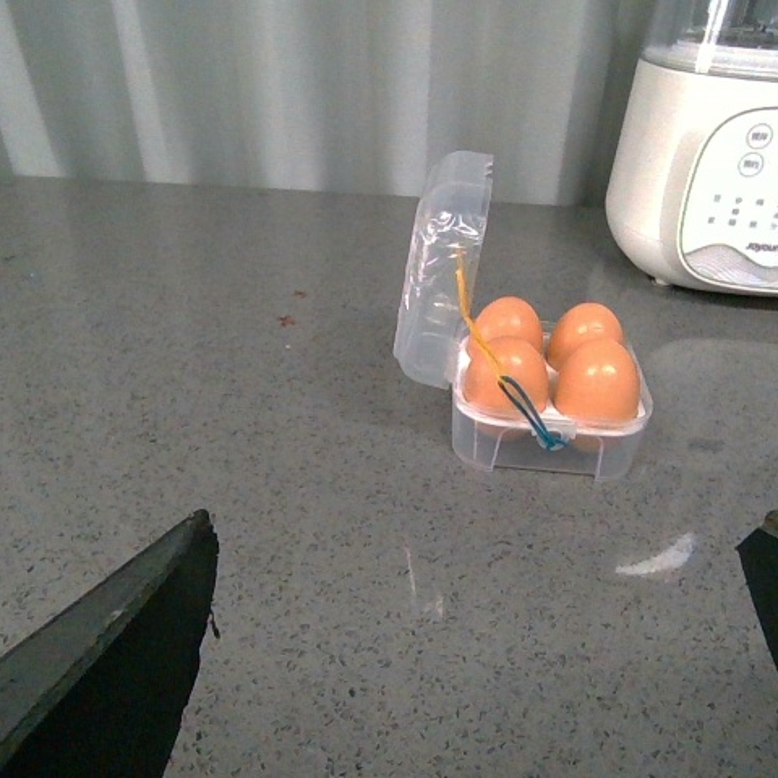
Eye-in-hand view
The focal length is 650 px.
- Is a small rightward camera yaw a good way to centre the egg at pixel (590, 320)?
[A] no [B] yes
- B
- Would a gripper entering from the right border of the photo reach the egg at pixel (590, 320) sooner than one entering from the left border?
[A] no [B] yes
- B
